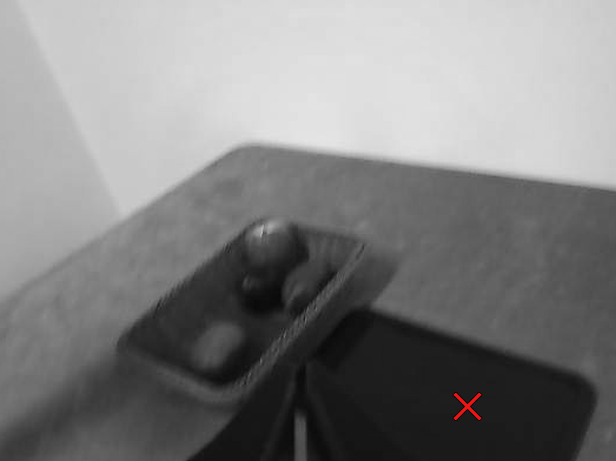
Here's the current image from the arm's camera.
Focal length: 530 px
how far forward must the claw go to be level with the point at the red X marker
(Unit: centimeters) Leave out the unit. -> 31.6
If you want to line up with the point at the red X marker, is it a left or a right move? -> right
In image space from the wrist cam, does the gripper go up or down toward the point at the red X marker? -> down
